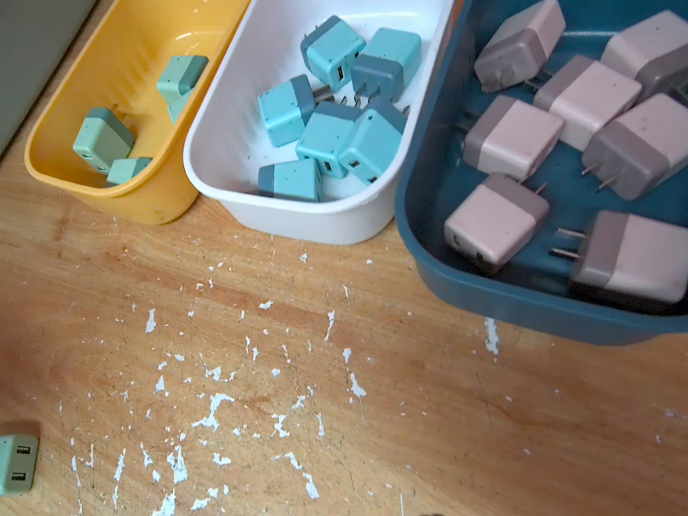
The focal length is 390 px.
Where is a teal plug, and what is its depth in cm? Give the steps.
Pixel: (333, 43)
Edges: (312, 31), (350, 69)
Size in pixels = sqrt((350 - 312)^2 + (69 - 31)^2) = 54 px
Physical size: about 4.7 cm
Depth = focal length * physical size / size in pixels = 390 * 4.7 / 54 = 33.9 cm
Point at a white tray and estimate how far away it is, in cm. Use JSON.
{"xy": [407, 2], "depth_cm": 32.9}
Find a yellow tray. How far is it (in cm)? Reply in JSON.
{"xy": [174, 14], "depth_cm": 43.1}
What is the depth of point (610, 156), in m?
0.233
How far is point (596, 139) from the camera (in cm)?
23.6
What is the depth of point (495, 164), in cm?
26.0
